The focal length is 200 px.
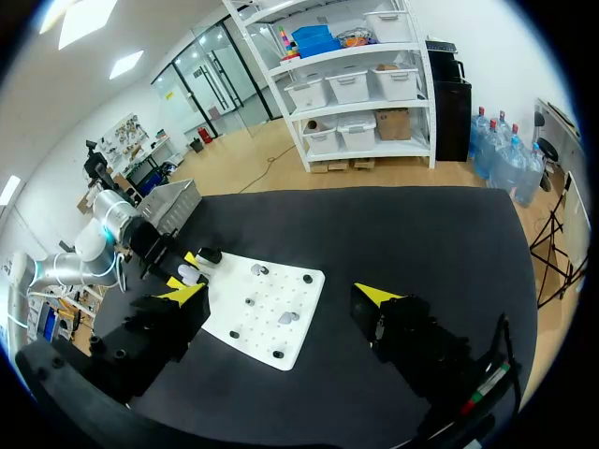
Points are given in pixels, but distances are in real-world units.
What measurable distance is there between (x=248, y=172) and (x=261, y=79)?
2.033 m

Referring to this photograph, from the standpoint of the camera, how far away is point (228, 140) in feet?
12.021

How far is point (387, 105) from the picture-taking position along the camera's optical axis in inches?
42.65

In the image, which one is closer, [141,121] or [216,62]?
[216,62]

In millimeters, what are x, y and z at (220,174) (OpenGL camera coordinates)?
(-947, 620, -2654)

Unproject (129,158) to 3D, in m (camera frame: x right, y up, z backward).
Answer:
(-3.461, 1.310, -3.180)

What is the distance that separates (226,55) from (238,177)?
8.076ft

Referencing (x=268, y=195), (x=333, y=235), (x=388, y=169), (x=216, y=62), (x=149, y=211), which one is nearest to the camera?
(x=333, y=235)

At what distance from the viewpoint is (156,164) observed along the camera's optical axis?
144.08 inches

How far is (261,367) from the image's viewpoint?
0.725 feet

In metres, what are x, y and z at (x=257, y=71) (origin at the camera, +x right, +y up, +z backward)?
(-0.524, 2.612, -2.790)

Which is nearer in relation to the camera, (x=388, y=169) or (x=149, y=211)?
(x=149, y=211)

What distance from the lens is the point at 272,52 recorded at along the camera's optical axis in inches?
52.22

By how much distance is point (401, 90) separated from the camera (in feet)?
3.106

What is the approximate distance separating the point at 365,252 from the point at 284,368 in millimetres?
209

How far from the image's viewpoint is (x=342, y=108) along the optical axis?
1239 millimetres

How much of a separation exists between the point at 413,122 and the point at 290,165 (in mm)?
1373

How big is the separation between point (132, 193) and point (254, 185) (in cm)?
255.1

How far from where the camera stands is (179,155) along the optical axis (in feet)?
13.617

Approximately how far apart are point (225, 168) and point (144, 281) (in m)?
2.489

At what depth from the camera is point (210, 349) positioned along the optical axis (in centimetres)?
26.2

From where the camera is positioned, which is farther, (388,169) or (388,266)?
(388,169)

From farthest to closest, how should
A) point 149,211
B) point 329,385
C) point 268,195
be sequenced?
point 149,211, point 268,195, point 329,385
